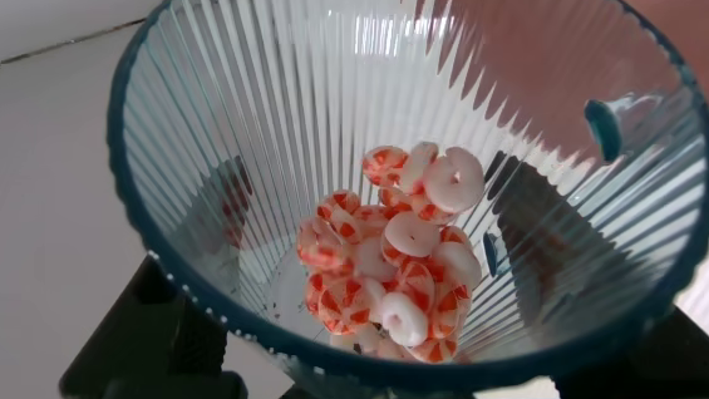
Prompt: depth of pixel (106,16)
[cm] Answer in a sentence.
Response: From the viewpoint of this photo, pixel (106,16) is 39.2 centimeters away.

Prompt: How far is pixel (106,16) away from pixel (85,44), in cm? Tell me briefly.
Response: Straight-line distance, pixel (106,16) to pixel (85,44): 3.6 centimeters.

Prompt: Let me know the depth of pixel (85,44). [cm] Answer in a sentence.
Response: The camera is separated from pixel (85,44) by 39.7 centimeters.

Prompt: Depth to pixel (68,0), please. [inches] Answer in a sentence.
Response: From the viewpoint of this photo, pixel (68,0) is 13.6 inches away.

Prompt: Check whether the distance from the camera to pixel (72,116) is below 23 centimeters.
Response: No.

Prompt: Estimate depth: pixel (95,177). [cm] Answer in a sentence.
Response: The distance from the camera to pixel (95,177) is 36.1 centimeters.

